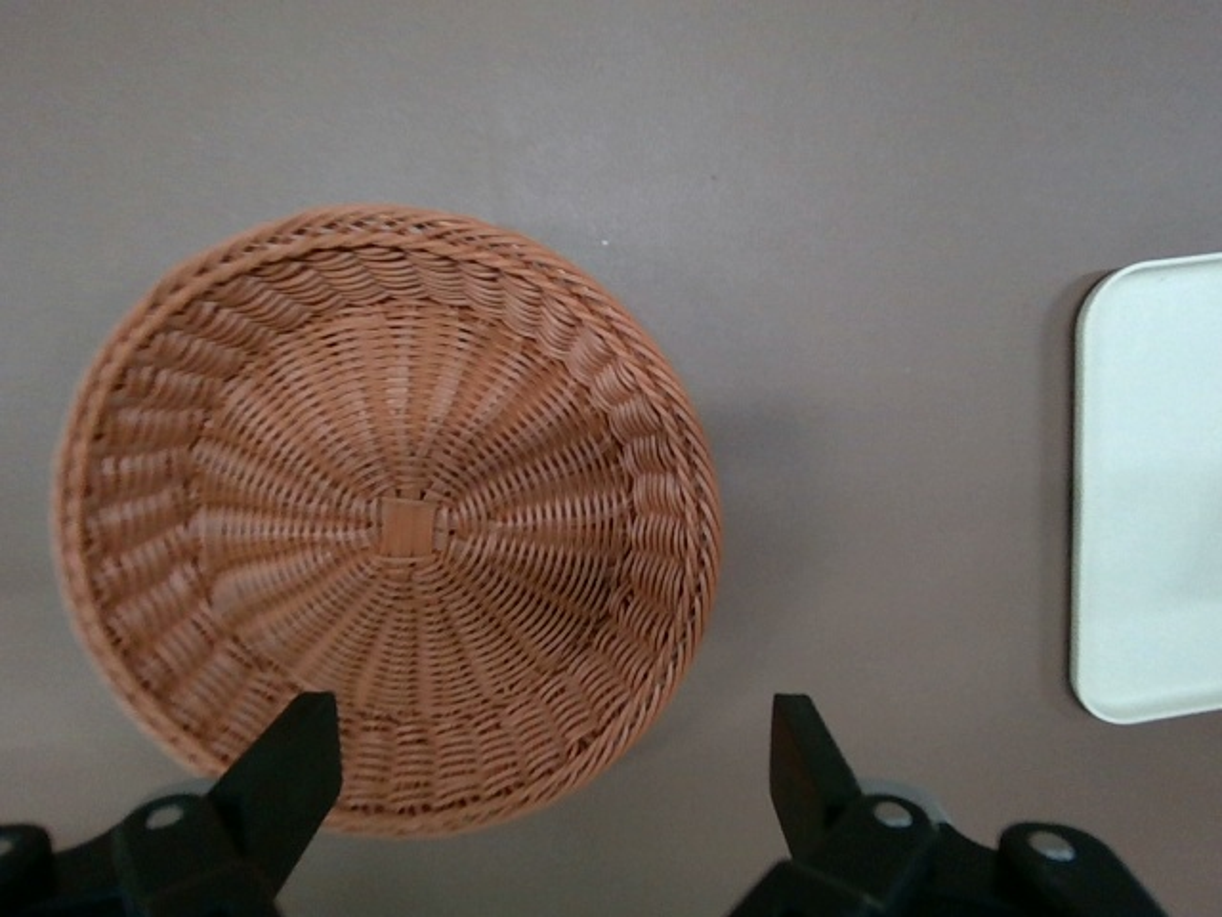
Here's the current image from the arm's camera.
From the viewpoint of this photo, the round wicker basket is 36.5cm away.
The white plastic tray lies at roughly 43.0cm from the camera.
